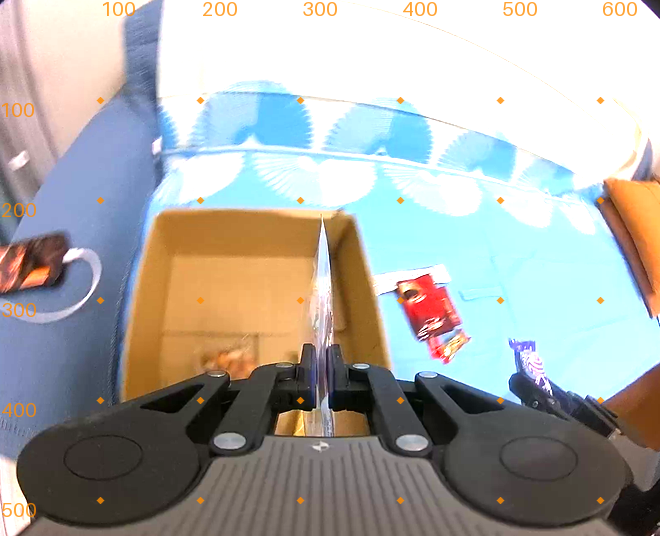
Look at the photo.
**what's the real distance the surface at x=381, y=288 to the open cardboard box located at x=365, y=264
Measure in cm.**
My estimate is 14.1 cm.

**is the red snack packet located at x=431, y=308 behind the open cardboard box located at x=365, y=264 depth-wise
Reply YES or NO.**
YES

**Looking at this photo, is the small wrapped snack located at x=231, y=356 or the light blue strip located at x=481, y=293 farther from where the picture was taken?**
The light blue strip is the farther one.

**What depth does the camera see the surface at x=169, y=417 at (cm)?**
That's 6.2 cm.

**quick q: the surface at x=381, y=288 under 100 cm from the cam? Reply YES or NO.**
YES

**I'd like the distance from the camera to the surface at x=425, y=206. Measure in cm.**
It's 66.1 cm away.

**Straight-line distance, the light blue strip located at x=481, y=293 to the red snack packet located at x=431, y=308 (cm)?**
It comes to 13.5 cm.

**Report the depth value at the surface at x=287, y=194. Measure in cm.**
I'd estimate 61.2 cm.

